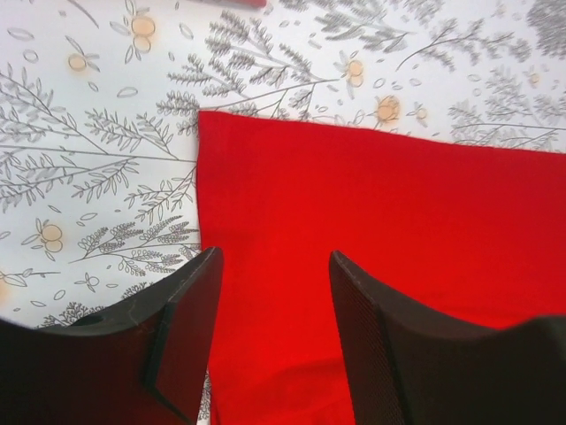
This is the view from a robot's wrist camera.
**camera to the point at (187, 204) distance pls
Give it in centimetres. Roughly is fine. Tell me briefly.**
Estimated at 22 centimetres.

**From the camera's point of view, which is nearer: the point at (305, 390) or the point at (93, 201)? Tell me briefly.**
The nearer one is the point at (93, 201).

**In the actual world, the point at (250, 345) is how far from the point at (305, 390) in centimetres? Roughly is fine. Tell me briefly.**
I get 6 centimetres.

**what is distance of the point at (320, 264) to the camera
Give it in centimetres. Roughly is fine. Tell me briefly.**
I'd estimate 25 centimetres.

**distance the point at (187, 204) and the point at (320, 264)
Give it in centimetres. Roughly is fine. Tell me briefly.**
About 10 centimetres.

**Give the depth of the point at (250, 345) relative to the camera. Give it in centimetres. Roughly is fine. Tell me briefly.**
Somewhere near 24 centimetres.

**Determine whether the point at (258, 203) is positioned at a distance of less than 42 centimetres from the camera. Yes or no?**
Yes.

**How long would a straight line from the point at (93, 201) to the point at (365, 94) be in centimetres? Roughly is fine. Tell me briefly.**
Roughly 19 centimetres in a straight line.

